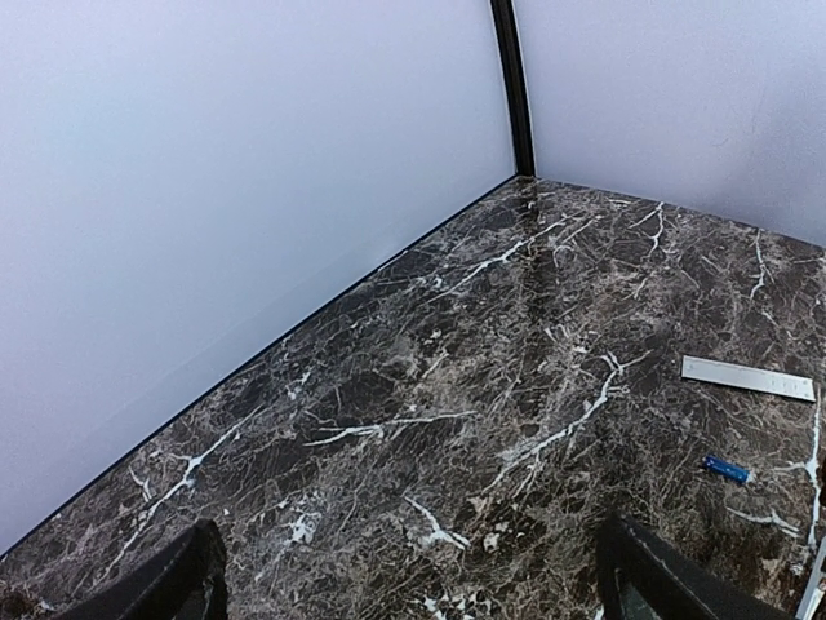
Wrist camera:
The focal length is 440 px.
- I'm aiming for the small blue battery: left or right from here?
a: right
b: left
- a: right
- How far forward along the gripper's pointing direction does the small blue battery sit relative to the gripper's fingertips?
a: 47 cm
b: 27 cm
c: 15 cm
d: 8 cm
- c: 15 cm
